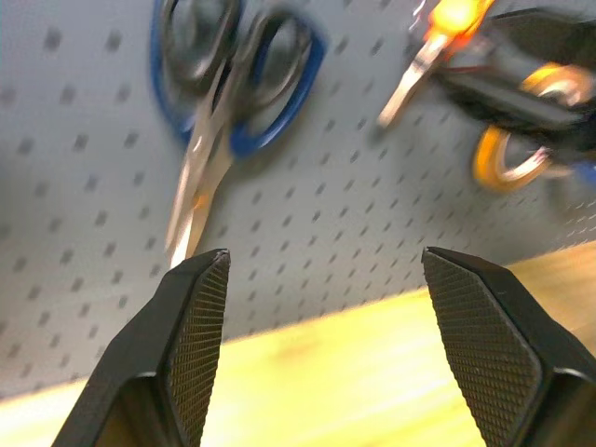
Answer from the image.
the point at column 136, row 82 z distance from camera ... 17.7 cm
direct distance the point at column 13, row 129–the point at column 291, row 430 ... 26.0 cm
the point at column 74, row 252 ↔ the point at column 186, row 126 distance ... 11.2 cm
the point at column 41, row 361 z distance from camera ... 27.3 cm
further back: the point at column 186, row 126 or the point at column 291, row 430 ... the point at column 291, row 430
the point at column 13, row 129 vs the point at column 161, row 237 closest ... the point at column 13, row 129
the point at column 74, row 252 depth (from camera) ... 22.5 cm
